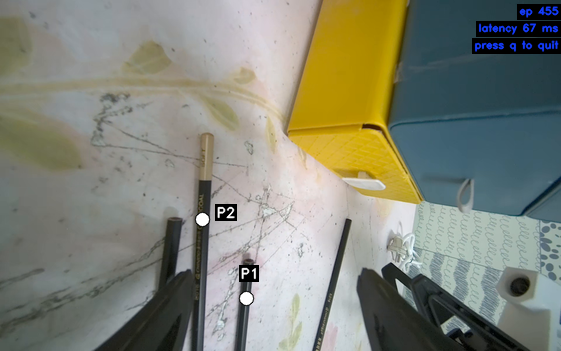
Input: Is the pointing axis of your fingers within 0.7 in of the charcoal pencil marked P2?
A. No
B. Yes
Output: A. No
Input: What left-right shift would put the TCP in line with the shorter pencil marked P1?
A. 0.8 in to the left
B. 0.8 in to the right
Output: A. 0.8 in to the left
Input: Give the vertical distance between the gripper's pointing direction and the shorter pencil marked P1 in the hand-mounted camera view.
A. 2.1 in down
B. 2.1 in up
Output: A. 2.1 in down
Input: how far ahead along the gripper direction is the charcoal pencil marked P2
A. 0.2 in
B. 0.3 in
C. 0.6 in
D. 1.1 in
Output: D. 1.1 in
